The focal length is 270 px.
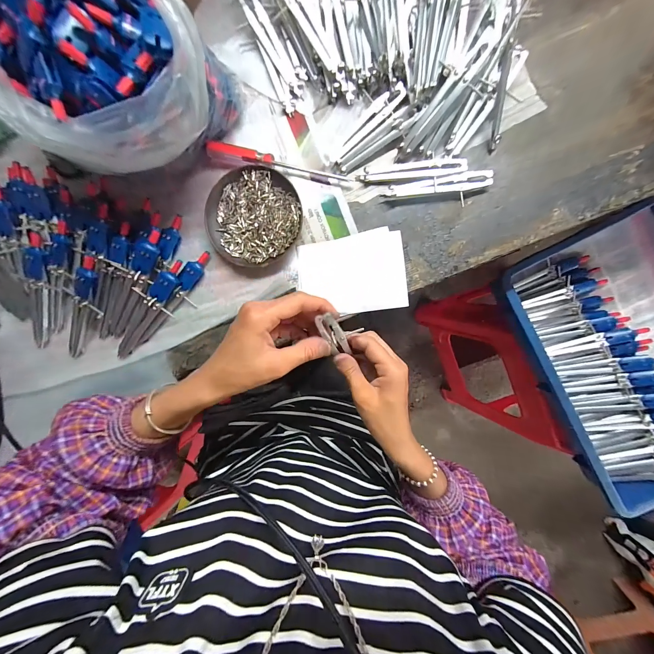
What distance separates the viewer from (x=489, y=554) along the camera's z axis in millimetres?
289

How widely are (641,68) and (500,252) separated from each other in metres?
0.246

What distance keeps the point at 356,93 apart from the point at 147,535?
482 mm

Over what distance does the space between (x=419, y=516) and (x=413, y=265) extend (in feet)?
0.973

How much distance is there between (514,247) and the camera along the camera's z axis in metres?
0.328

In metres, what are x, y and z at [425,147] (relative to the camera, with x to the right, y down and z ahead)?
(0.115, -0.209, 0.320)

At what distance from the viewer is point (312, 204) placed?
34.3cm

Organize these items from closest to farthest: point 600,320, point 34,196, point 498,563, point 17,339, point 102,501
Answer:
point 102,501 < point 498,563 < point 34,196 < point 17,339 < point 600,320

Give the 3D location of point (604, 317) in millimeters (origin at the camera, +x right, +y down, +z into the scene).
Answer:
(449, -15, 445)

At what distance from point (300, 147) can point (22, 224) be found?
34.9 cm

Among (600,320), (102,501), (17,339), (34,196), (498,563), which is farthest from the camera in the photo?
(600,320)

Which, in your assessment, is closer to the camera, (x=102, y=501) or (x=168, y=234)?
(x=102, y=501)

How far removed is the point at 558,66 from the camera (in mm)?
311

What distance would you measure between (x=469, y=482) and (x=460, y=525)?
0.051m

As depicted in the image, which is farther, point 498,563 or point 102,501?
point 498,563

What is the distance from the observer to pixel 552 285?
18.12 inches

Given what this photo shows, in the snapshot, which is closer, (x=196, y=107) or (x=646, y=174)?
(x=196, y=107)

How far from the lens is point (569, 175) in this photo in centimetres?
32.2

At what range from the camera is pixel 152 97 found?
0.751ft

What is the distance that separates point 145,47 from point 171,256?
0.640 feet

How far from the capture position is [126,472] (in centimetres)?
25.4

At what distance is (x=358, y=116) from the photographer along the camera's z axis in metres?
0.326

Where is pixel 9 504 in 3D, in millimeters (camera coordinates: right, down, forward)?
(-246, 138, 214)
